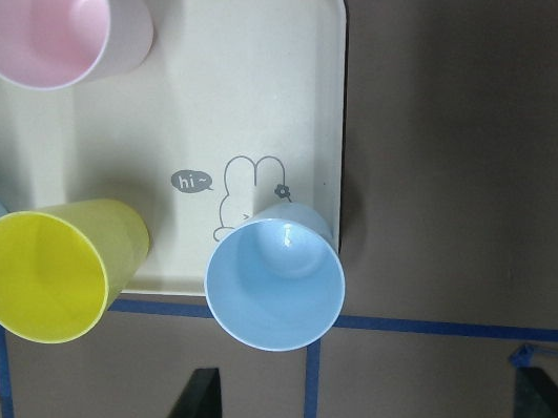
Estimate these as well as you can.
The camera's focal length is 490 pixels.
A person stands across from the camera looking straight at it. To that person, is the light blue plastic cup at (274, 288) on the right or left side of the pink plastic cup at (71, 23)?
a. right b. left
b. left
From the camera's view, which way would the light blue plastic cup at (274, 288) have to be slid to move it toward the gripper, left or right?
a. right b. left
a. right
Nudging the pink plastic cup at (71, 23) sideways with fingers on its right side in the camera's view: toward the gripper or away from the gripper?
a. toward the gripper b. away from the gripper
b. away from the gripper
